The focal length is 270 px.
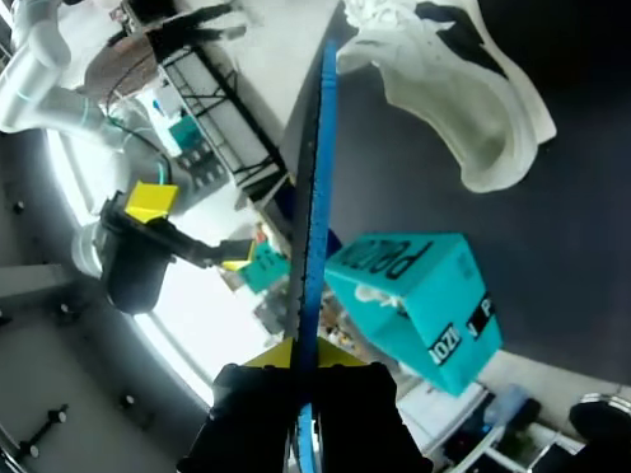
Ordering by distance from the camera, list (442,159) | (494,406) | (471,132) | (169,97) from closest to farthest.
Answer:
(471,132)
(442,159)
(494,406)
(169,97)

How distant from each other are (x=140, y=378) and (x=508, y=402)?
3810 mm

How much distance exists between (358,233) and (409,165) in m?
0.38

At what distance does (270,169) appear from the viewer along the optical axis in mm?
3092

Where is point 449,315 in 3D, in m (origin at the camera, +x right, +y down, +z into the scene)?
(0.216, 0.127, 0.380)

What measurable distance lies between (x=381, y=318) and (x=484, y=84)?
2.438 feet

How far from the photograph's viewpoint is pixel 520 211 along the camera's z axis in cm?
26.9

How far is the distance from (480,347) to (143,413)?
3.30 meters

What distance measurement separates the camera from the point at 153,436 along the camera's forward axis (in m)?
1.93

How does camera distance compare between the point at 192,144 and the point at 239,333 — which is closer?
the point at 192,144

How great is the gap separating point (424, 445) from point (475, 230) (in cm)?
286.2

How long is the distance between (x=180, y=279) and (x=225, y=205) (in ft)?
3.40

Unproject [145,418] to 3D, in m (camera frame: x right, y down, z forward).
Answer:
(-1.876, 2.052, 2.032)

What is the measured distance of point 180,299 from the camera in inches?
112.19

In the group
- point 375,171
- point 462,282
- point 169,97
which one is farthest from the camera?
point 169,97

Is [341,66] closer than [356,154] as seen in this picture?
Yes

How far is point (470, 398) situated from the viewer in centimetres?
215.8

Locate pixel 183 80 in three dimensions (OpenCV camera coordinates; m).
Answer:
(-1.785, -2.146, 2.912)

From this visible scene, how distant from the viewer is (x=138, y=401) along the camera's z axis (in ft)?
6.99

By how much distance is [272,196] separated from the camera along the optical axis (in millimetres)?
2931

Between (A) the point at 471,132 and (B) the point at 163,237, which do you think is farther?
(B) the point at 163,237

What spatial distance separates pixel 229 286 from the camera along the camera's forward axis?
8.804ft

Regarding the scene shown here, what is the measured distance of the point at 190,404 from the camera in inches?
100.00
